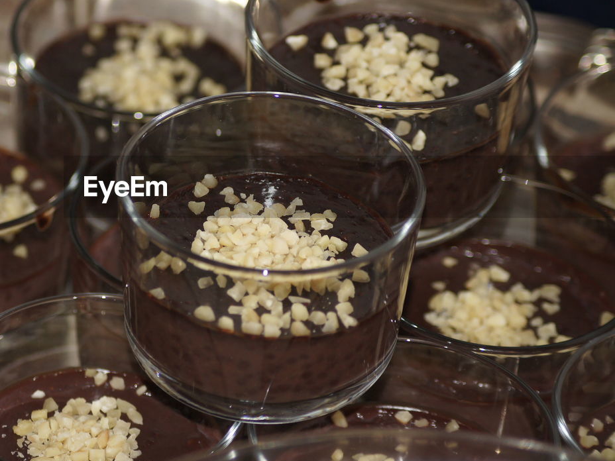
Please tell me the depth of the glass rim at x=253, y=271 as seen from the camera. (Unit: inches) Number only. 14.3
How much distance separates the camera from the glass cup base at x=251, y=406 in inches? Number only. 15.3
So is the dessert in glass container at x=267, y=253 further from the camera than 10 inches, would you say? Yes
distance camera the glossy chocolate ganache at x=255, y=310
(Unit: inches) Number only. 14.6
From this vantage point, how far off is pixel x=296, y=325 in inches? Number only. 14.5
